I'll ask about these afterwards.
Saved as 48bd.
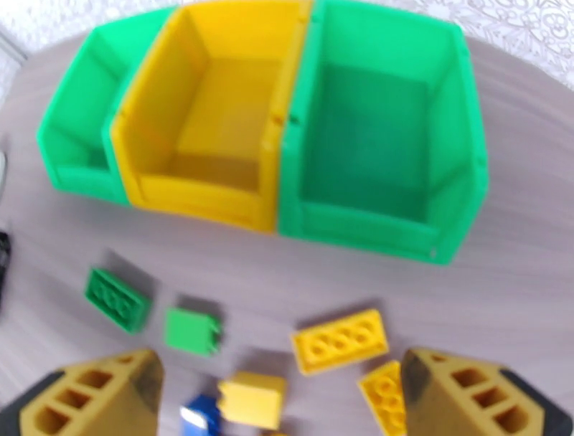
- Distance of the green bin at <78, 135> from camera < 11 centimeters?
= no
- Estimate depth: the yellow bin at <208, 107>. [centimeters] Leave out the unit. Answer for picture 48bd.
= 25.7
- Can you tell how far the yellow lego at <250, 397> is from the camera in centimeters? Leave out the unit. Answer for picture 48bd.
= 17.7
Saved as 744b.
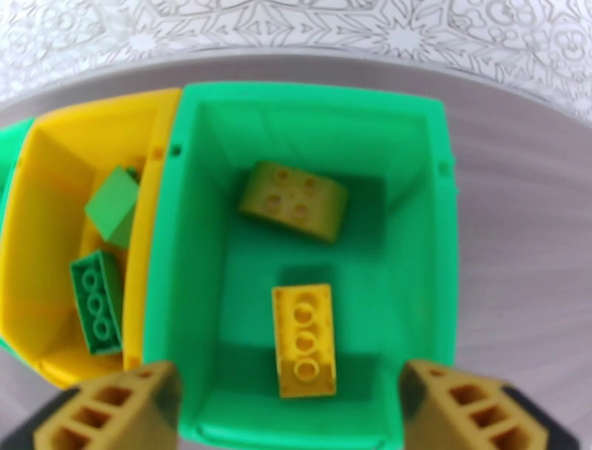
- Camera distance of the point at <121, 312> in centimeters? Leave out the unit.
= 16.5
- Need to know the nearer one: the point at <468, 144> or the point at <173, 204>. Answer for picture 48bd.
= point at <468, 144>
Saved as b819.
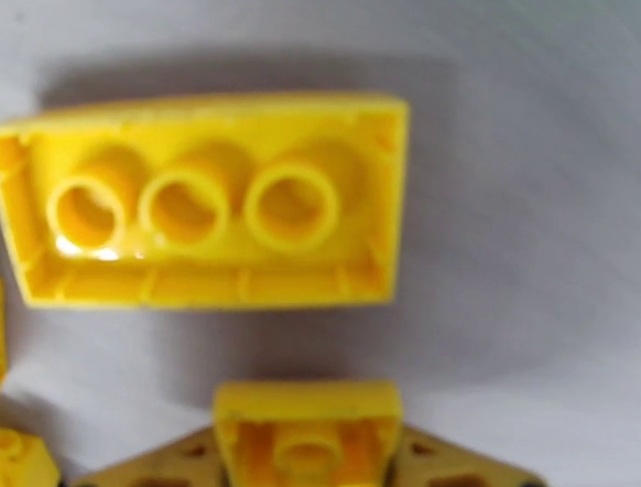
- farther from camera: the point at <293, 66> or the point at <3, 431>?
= point at <3, 431>
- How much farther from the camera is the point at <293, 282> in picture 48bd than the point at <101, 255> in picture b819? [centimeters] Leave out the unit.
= 14.8
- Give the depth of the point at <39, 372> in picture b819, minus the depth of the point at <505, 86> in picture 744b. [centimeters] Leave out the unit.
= -12.6
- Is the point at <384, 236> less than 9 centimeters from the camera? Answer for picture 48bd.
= no
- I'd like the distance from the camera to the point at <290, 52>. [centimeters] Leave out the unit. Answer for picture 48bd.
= 17.0
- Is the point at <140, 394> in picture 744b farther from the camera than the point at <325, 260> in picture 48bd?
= no
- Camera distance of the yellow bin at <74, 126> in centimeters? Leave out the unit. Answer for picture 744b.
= 13.9
